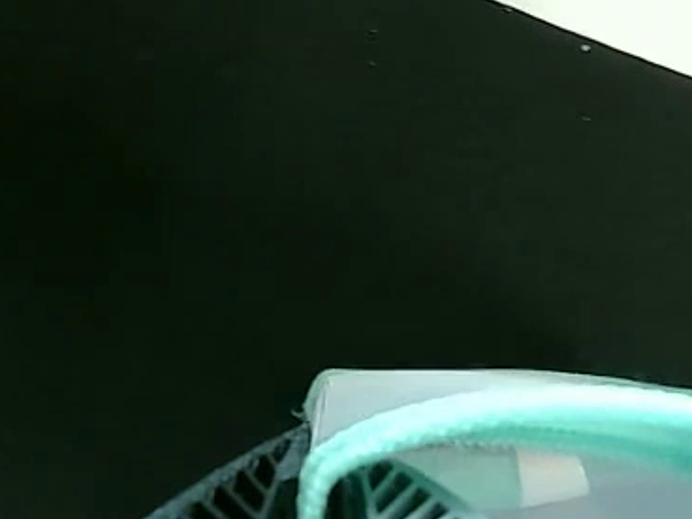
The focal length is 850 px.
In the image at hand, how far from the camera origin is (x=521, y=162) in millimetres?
323

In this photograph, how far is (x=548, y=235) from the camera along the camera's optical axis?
0.32m

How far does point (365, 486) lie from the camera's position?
12.2cm

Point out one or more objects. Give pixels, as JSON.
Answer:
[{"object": "teal pouch", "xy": [581, 440]}]

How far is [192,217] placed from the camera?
294 millimetres

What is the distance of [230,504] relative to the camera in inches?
4.82

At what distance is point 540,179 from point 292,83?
3.88 inches

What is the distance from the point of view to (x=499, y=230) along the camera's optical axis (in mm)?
313

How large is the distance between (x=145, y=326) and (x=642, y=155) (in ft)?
0.65

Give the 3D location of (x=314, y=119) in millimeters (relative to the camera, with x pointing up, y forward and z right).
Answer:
(50, 314, -11)

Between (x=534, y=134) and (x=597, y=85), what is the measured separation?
1.41 inches

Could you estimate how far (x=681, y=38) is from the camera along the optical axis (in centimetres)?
34.8

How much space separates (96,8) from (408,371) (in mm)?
169

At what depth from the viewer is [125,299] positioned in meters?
0.28

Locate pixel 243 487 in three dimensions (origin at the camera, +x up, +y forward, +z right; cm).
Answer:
(-3.4, 12.7, -1.5)
